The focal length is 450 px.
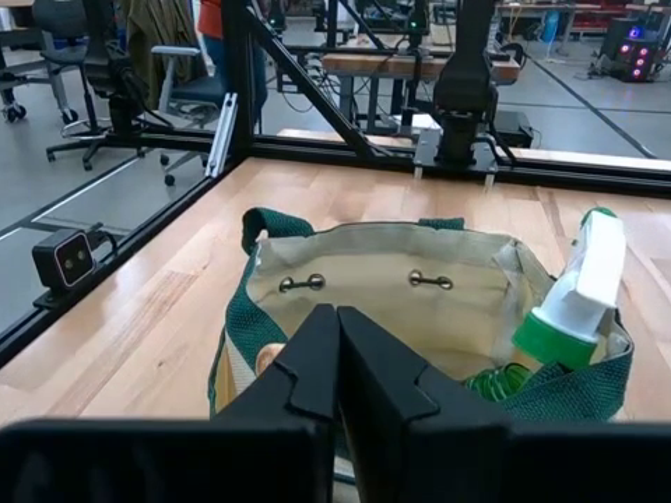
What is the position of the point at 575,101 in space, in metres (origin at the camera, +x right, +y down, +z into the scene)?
(2.294, -1.447, 4.544)

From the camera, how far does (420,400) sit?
0.07 metres

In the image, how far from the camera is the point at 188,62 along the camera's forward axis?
2426 millimetres

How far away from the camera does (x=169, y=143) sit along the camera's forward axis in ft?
2.66

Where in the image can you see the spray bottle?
(579, 299)

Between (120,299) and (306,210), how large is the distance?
0.884 ft

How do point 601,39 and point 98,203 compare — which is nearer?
point 98,203

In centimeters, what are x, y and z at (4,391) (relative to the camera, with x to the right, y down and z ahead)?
(-24.5, 10.4, 31.5)

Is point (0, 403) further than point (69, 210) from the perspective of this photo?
No

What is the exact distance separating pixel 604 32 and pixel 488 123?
598.5 cm

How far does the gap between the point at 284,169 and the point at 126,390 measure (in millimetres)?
476

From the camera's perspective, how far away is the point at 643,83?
17.392ft

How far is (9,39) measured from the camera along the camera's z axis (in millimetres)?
3228

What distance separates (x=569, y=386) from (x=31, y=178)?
10.587ft

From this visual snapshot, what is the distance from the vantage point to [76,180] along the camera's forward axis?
264.9cm

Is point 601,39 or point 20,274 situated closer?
point 20,274

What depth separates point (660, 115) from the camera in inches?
164.53

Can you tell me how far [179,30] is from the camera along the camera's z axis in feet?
8.05
